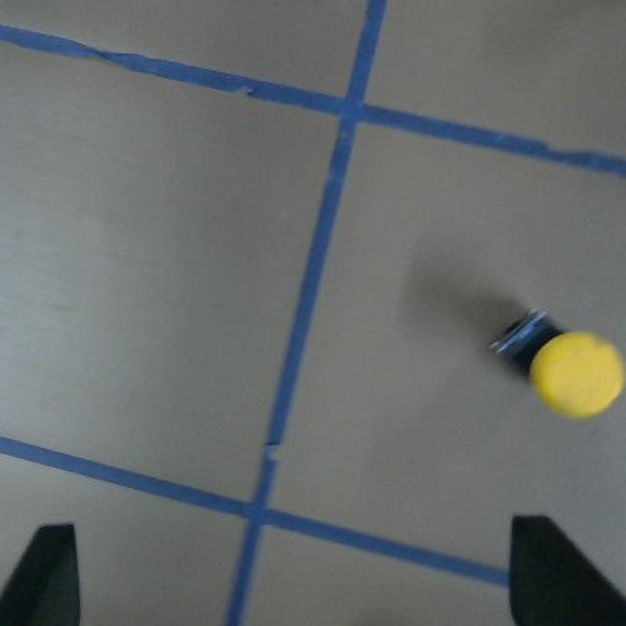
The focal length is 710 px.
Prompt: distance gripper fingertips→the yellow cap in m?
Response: 0.212 m

